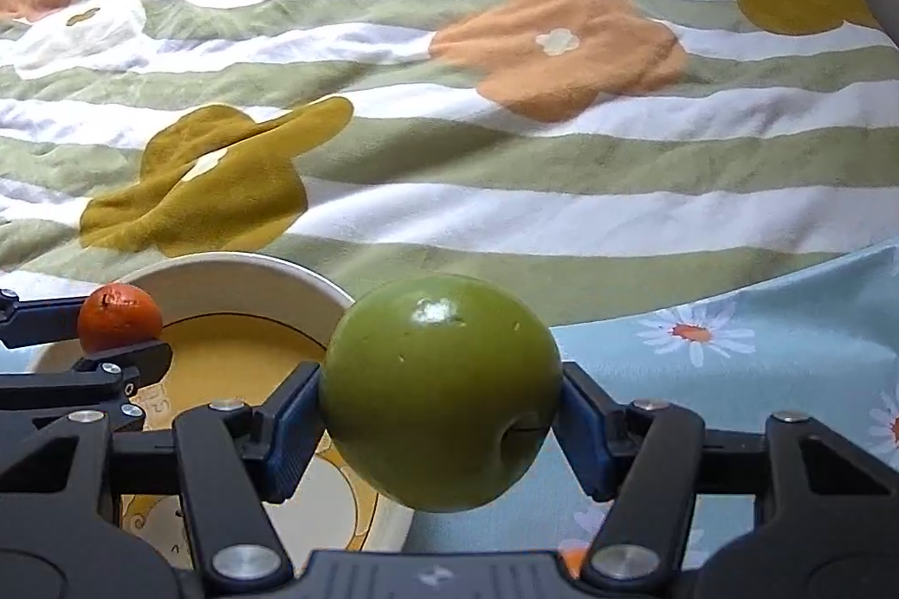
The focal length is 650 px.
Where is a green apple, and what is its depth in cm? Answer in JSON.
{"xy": [440, 392], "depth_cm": 11.3}
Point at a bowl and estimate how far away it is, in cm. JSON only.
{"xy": [254, 271], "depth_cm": 29.4}
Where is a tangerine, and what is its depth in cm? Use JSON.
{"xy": [119, 318], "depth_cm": 23.0}
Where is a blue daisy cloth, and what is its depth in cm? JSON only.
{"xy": [817, 349], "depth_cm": 27.7}
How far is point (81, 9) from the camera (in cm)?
88.9
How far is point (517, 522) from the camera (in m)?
0.244
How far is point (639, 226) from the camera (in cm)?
54.6
